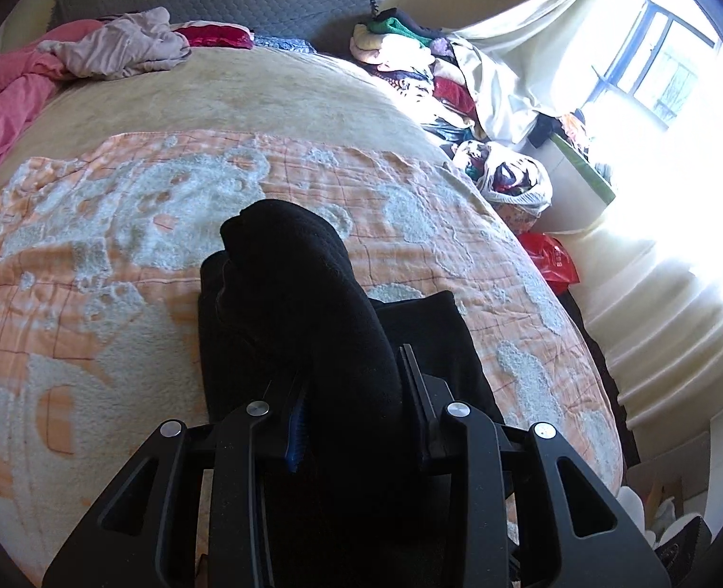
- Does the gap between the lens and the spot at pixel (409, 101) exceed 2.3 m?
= No
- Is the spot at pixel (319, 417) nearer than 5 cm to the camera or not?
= No
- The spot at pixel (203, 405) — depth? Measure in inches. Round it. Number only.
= 7
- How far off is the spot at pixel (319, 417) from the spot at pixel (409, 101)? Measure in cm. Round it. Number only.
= 152
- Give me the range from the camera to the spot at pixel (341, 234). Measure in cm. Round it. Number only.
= 34
